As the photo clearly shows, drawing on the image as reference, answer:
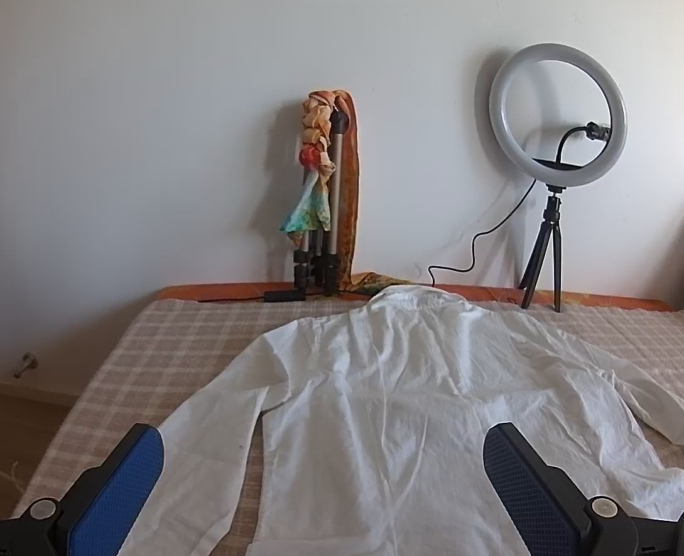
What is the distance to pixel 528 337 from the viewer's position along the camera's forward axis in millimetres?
530

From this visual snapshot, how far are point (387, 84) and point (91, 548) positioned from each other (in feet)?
2.137

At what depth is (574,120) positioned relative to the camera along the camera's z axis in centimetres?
59.4

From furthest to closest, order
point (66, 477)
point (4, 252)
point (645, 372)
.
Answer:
point (4, 252) → point (645, 372) → point (66, 477)

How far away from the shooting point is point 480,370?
1.483ft

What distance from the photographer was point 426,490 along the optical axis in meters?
0.284

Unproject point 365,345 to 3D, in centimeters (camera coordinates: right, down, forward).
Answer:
(3.0, 8.6, 48.7)

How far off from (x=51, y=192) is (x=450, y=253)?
786 millimetres

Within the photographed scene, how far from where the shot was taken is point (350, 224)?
61.6 centimetres

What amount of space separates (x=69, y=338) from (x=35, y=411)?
0.965 ft

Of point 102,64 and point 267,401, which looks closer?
point 267,401

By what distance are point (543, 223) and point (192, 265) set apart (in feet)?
2.101

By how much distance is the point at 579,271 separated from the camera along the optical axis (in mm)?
722

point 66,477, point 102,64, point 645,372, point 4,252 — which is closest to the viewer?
point 66,477

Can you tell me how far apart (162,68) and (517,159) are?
61.5 cm

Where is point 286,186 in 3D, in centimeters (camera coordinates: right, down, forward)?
(-9.1, -15.4, 63.1)

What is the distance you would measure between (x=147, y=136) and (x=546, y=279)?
0.813 meters

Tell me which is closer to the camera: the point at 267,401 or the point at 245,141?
the point at 267,401

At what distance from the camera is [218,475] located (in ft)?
0.958

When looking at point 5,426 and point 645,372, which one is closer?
point 645,372

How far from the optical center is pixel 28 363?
0.717m

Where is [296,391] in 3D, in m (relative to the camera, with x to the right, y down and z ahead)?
(-0.046, 0.115, 0.380)

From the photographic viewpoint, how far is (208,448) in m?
0.316
